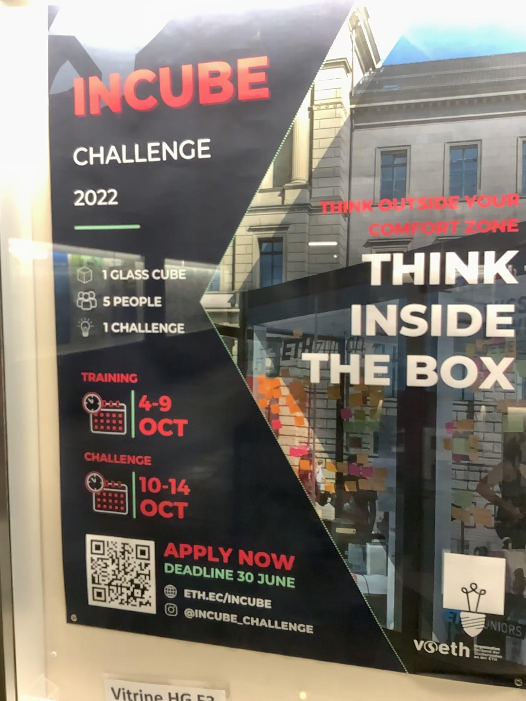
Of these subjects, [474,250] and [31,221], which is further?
[31,221]

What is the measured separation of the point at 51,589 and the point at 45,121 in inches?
35.3

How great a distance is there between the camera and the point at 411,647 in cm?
104

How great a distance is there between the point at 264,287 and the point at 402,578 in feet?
1.76

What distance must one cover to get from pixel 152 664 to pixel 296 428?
55 centimetres

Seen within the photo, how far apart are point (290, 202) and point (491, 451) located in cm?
51

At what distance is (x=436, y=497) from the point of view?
3.31 feet

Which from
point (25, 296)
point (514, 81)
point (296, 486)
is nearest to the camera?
point (514, 81)

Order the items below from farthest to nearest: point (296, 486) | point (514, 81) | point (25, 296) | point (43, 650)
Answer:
point (43, 650), point (25, 296), point (296, 486), point (514, 81)

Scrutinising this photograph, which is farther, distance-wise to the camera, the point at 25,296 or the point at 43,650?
the point at 43,650

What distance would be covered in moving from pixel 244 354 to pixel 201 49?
0.52 meters

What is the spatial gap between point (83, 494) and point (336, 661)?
0.55 m

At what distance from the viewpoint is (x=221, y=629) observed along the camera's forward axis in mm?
1134

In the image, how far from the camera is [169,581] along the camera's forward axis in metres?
1.15

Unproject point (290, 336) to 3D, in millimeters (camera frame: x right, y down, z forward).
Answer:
(46, -23, 1043)

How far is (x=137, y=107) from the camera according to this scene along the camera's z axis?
1075 millimetres

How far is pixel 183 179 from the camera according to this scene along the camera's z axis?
107 centimetres

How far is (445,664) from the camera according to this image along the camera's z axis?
1.03 metres

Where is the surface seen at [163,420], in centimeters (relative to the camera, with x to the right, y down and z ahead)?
(-18, 13, 112)

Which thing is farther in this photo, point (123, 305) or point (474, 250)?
point (123, 305)

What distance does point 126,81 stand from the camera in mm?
1077

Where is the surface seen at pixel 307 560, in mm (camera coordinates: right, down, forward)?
(77, 364, 1076)

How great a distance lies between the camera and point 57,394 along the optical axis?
3.86 feet
